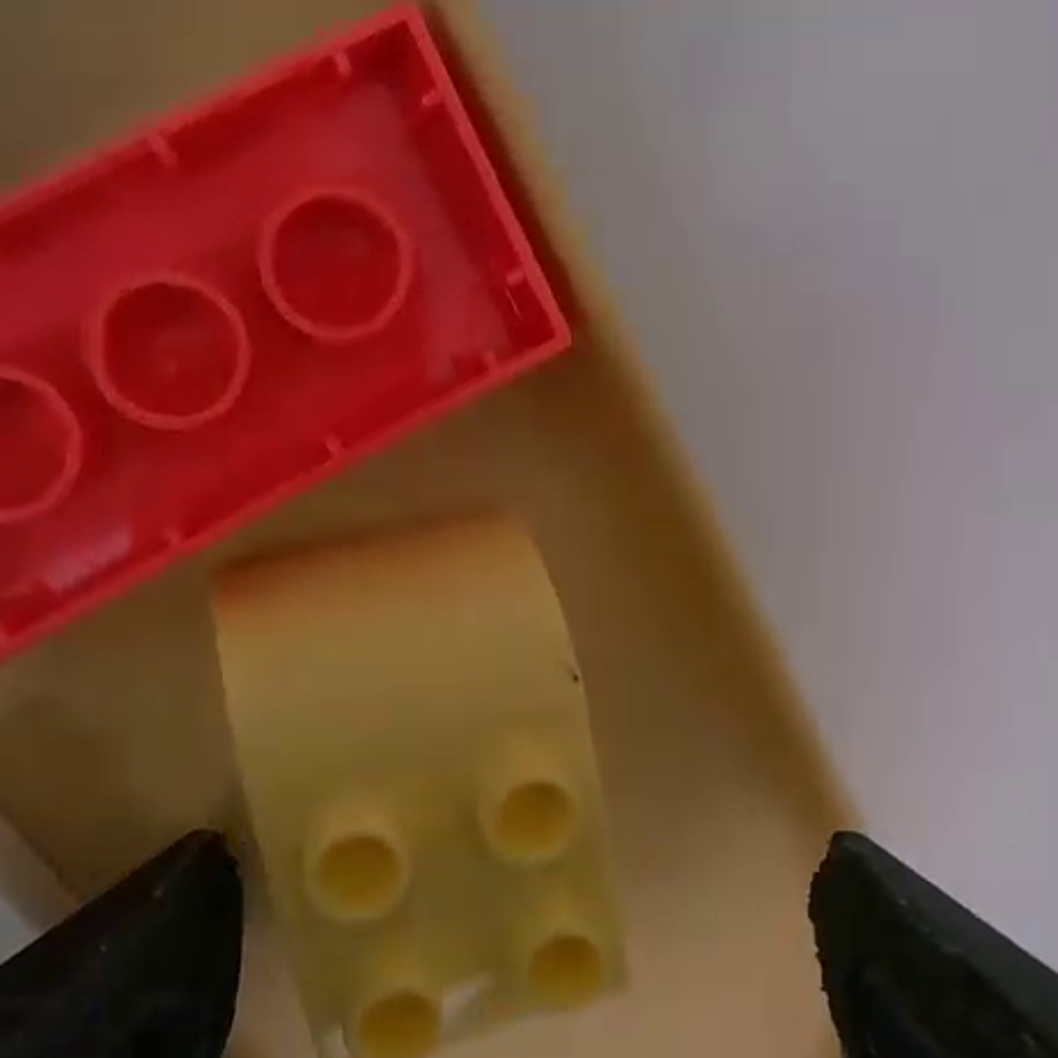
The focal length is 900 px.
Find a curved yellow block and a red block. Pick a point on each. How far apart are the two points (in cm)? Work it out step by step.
Curved yellow block: pixel (402, 687), depth ≈ 8.2 cm
Red block: pixel (21, 411), depth ≈ 7.8 cm
Gap across the image ≈ 4.1 cm
Depth gap = 8.2 − 7.8 = 0.4 cm
Straight-line distance = √(gap across the image² + depth gap²) = √(4.1² + 0.4²) = 4.1 cm
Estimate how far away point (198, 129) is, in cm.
7.6
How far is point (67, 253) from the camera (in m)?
0.077
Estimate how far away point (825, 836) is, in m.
0.116
